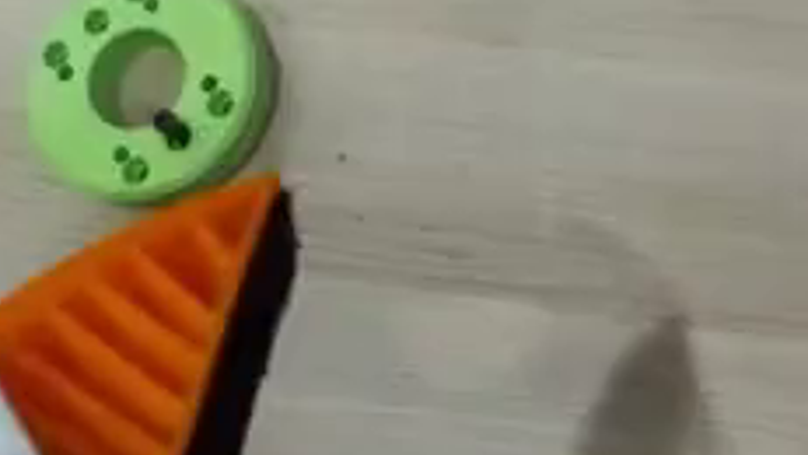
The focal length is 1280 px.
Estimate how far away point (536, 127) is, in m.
0.451
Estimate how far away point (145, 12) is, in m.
0.467
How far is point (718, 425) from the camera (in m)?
0.417
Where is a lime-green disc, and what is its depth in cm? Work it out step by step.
Location: (138, 162)
Edge pixels: (29, 87), (274, 87)
Size in the image = 274 - 29 = 245 px
True size ~ 9.1 cm
Depth = focal length * true size / size in the image = 1280 * 9.1 / 245 = 47.5 cm
